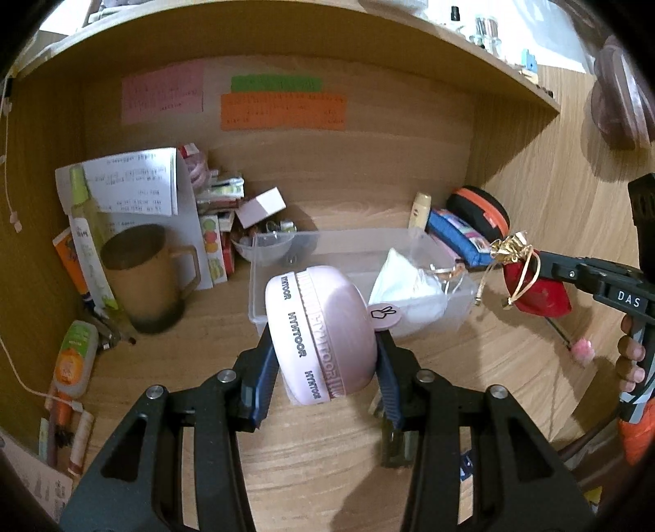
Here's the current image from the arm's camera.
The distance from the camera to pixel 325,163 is 423 mm.
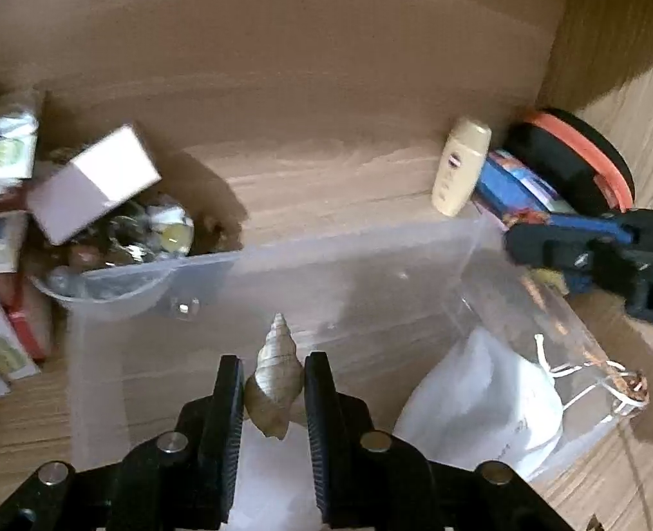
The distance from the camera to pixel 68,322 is 225 mm.
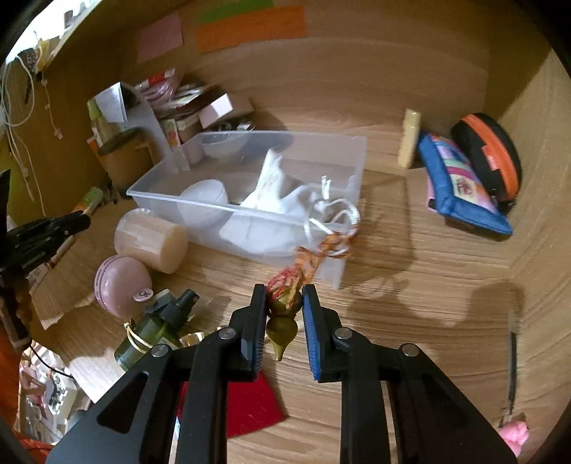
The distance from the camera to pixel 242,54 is 288 mm.
